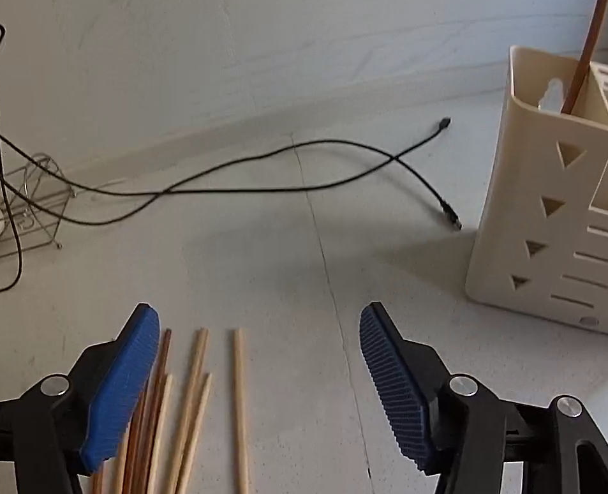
From the camera's viewpoint, the closer of pixel 554,350 and pixel 4,124 is pixel 554,350.
Seen from the camera, pixel 326,293 lies at a depth of 12.2 inches.
Checking pixel 516,81 against pixel 116,117, the one with less depth is pixel 516,81.
